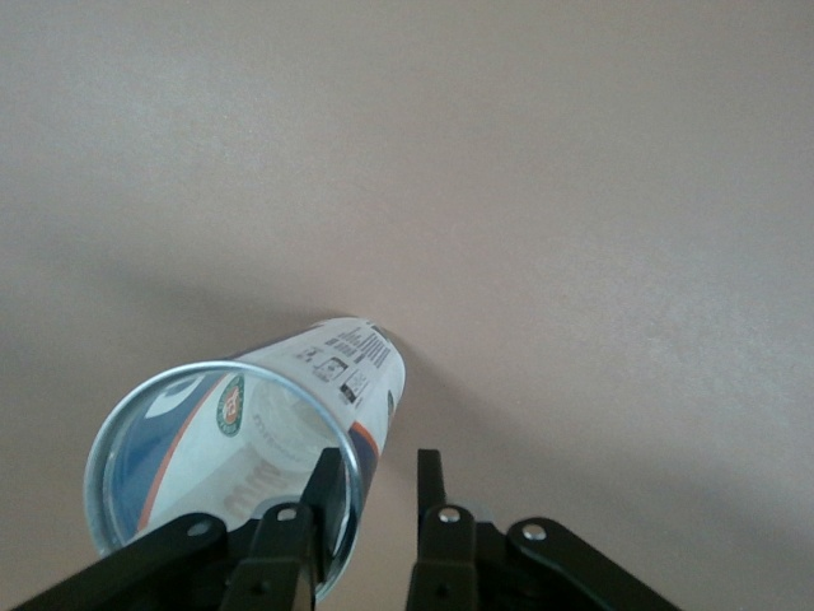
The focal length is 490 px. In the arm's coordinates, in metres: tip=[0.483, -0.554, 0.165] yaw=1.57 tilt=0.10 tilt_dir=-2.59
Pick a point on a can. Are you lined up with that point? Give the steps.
Can: at (224, 438)
Where the gripper would land: (409, 401)
Gap right in the picture ≈ -0.064 m
Gap up in the picture ≈ 0.013 m (measured in the arm's xy plane; from this camera angle, the point appears below the landing spot)
Picture right, in the arm's axes = (cos(yaw), sin(yaw)) = (cos(1.57), sin(1.57)) = (0.001, 1.000)
Picture up, in the arm's axes = (-sin(yaw), cos(yaw)) = (-1.000, 0.001)
Move = gap right * picture right + gap up * picture up = -0.064 * (0.001, 1.000) + 0.013 * (-1.000, 0.001) = (-0.013, -0.064) m
Goal = tip + move = (0.483, -0.554) + (-0.013, -0.064) = (0.470, -0.618) m
Distance to move = sqrt((-0.013)^2 + (-0.064)^2) = 0.065 m
Lined up (within 0.02 m)? 0.065 >= 0.02, so no
